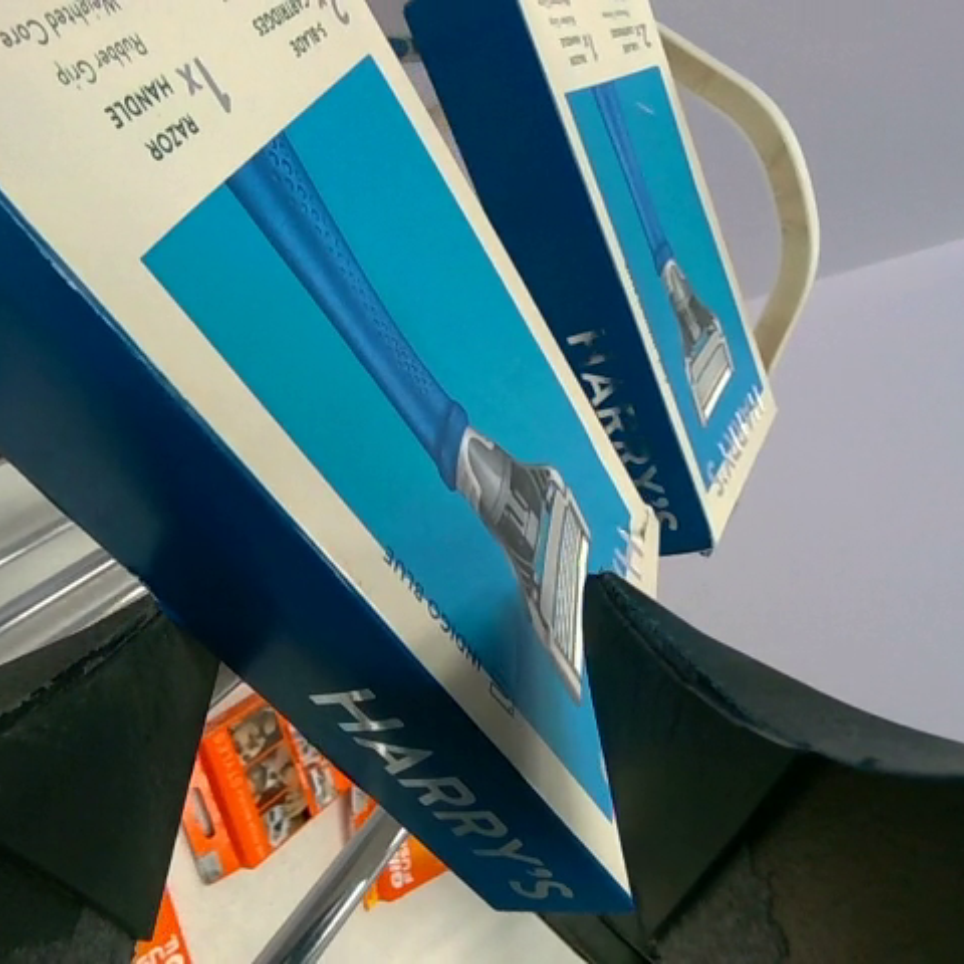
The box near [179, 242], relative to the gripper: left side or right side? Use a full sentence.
With respect to the fingers, the box near [179, 242] is located on the left.

